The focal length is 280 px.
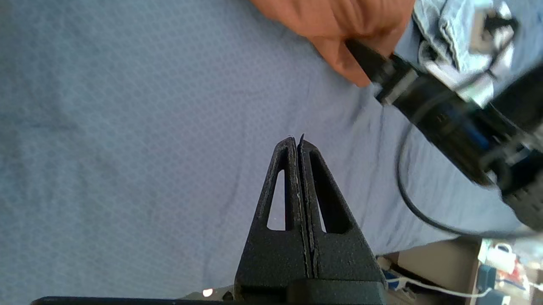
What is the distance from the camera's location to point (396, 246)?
1.913ft

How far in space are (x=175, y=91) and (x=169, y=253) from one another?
6.21 inches

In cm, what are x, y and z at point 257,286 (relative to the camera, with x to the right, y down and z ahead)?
(-0.3, 3.2, 6.7)

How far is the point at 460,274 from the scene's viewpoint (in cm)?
129.1

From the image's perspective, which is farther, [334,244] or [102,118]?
[102,118]

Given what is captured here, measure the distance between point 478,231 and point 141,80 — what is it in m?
1.044

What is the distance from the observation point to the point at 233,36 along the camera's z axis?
266 millimetres

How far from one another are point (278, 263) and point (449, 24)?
0.507 meters

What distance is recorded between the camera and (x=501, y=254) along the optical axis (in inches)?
47.98

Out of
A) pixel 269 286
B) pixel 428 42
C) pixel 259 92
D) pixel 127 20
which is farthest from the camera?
pixel 428 42

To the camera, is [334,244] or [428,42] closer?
[334,244]

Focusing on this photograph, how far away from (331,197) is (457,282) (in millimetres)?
1589

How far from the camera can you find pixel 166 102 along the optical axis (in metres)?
0.243

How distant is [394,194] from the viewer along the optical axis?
50.6 cm

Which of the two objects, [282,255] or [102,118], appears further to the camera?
[102,118]

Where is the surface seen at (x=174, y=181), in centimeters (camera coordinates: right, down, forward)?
(-9.2, 2.3, 26.0)

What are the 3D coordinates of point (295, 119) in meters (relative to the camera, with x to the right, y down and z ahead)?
(0.029, -0.045, 0.330)

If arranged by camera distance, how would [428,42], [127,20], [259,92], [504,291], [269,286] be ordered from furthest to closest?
[504,291] → [428,42] → [259,92] → [127,20] → [269,286]

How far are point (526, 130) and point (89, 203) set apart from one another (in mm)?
381

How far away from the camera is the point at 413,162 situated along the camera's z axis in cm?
52.0

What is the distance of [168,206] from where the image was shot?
10.26 inches

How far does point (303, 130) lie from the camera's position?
34.1 centimetres

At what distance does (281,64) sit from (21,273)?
0.973 feet
